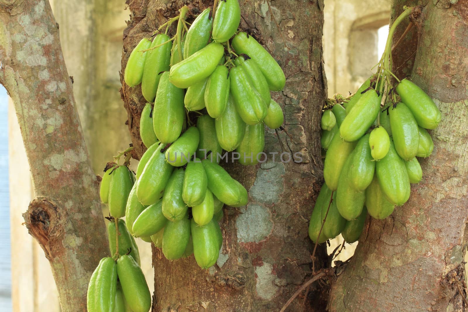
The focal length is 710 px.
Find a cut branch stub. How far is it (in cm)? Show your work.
Pixel: (44, 222)
Opposite edges: (39, 197), (51, 259)
Apparent span = sqrt((51 - 39)**2 + (259 - 197)**2) = 63 px
Actual span ~ 7.0 cm
Distance = focal length * actual span / apparent span = 710 * 7.0 / 63 = 78.9 cm
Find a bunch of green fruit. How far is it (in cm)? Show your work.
Pixel: (371, 152)
Opposite edges: (322, 241), (410, 8)
Apparent span = sqrt((410 - 322)**2 + (241 - 8)**2) = 249 px
Actual span ~ 22.7 cm
Distance = focal length * actual span / apparent span = 710 * 22.7 / 249 = 64.7 cm
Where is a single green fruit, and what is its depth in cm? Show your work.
Pixel: (404, 131)
Opposite edges: (398, 103), (410, 160)
Apparent span = sqrt((410 - 398)**2 + (160 - 103)**2) = 58 px
Actual span ~ 5.1 cm
Distance = focal length * actual span / apparent span = 710 * 5.1 / 58 = 62.4 cm
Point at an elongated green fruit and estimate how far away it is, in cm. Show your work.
Pixel: (168, 110)
Opposite edges: (168, 72), (168, 142)
Apparent span = 142 - 72 = 70 px
Actual span ~ 6.5 cm
Distance = focal length * actual span / apparent span = 710 * 6.5 / 70 = 65.9 cm
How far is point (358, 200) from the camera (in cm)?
65.7
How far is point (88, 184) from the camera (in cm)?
82.9
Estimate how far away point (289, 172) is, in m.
0.736
